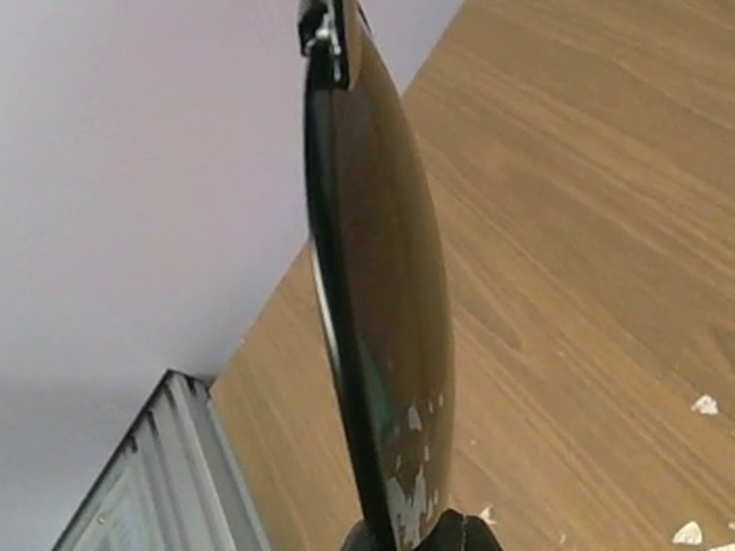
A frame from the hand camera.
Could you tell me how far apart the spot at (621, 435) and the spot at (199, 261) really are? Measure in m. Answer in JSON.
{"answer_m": 0.402}
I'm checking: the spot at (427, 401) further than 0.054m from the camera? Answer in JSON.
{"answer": true}
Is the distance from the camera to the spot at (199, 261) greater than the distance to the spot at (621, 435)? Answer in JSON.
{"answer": true}
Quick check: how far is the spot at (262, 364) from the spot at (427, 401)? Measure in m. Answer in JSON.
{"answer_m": 0.529}
